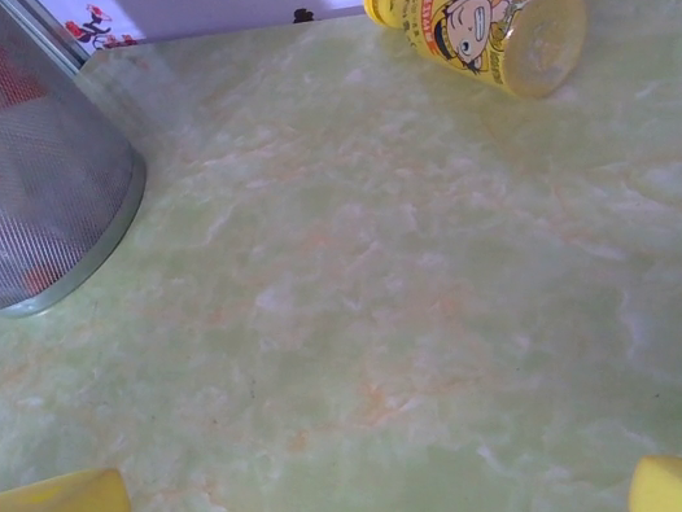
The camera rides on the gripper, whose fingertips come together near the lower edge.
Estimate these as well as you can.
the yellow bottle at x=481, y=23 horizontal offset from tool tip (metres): right 0.068
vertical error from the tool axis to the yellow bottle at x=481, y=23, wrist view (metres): up 0.092
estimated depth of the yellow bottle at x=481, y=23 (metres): 0.308
